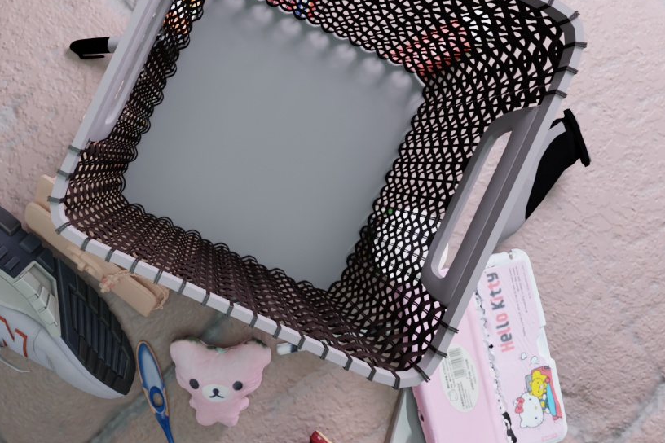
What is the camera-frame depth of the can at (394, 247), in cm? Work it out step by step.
Edge pixels: (426, 210), (399, 281)
Physical size across the view ≈ 7.2 cm
Size in the image = √((426 − 399)² + (281 − 210)²) = 76 px
Focal length ≈ 750 px
Depth = focal length × physical size / size in the image = 750 × 7.2 / 76 = 71.1 cm
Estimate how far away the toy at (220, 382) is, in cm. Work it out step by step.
Edge pixels: (169, 354), (271, 354)
Physical size across the view ≈ 10.0 cm
Size in the image = 271 − 169 = 102 px
Depth = focal length × physical size / size in the image = 750 × 10.0 / 102 = 73.5 cm
